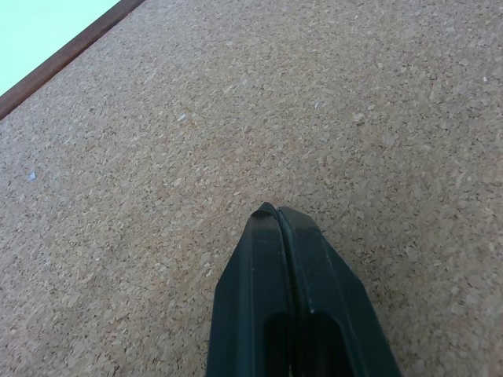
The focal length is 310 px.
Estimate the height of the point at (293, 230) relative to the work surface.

2.0cm

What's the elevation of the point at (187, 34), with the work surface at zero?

0.0cm

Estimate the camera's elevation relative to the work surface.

9.7cm

